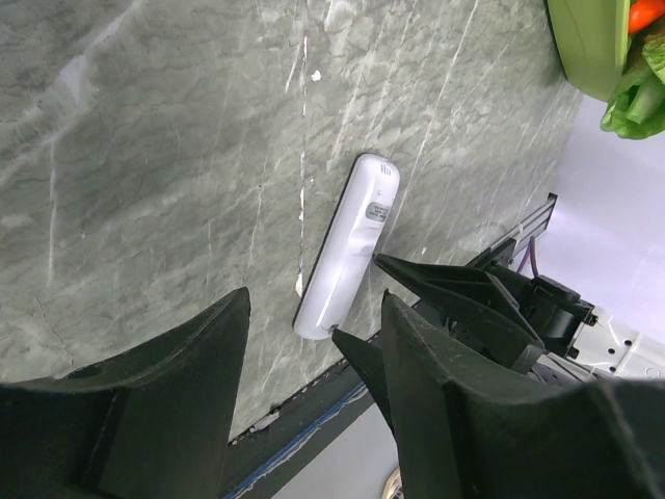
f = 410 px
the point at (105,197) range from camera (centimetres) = 16.9
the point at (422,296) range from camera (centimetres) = 25.7
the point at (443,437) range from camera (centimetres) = 6.9
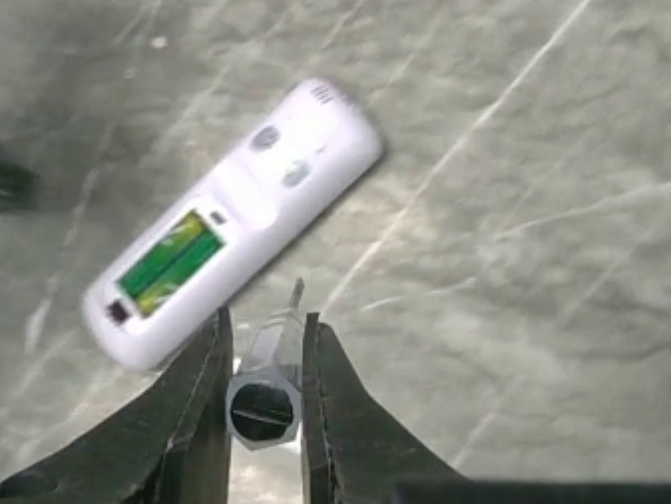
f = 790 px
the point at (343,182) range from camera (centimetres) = 31.3
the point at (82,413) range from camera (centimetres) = 33.4
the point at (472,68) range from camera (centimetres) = 31.8
